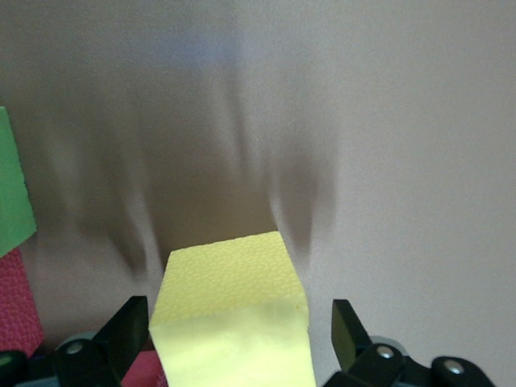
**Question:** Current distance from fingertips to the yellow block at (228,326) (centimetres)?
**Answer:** I estimate 5.4 cm.

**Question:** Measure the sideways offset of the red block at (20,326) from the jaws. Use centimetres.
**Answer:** 11.2 cm to the left, roughly.

